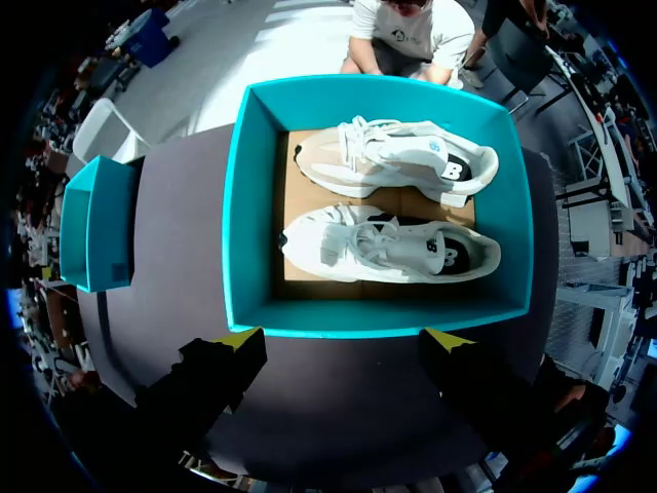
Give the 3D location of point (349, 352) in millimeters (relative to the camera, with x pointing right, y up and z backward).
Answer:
(11, -170, -341)

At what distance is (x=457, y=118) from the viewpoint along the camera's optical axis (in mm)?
259

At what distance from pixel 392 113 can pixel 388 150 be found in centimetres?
10.0

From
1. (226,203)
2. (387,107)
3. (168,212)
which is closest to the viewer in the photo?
(226,203)

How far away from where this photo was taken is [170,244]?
33.5 cm

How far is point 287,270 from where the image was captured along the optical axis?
1.098 ft

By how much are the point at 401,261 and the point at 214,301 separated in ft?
1.074

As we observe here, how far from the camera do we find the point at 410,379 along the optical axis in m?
0.343

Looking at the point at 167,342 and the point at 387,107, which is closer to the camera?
the point at 387,107

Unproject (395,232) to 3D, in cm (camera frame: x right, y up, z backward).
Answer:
(6.1, 2.3, -24.5)

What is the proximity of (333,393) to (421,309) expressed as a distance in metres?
0.236

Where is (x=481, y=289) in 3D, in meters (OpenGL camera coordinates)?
(0.239, -0.063, -0.314)

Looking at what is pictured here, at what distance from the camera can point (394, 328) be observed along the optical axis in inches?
7.99

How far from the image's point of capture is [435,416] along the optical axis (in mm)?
346

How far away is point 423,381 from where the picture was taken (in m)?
0.343

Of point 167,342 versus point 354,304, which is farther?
point 167,342

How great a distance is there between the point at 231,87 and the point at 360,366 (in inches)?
69.22

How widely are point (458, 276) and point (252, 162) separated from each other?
29.4cm

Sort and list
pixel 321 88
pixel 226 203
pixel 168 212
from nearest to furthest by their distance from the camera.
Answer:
pixel 226 203 → pixel 321 88 → pixel 168 212

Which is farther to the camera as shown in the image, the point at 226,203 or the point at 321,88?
the point at 321,88

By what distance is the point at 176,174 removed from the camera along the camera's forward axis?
1.091ft

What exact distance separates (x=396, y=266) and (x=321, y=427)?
38.3 centimetres

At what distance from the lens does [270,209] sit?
323 mm
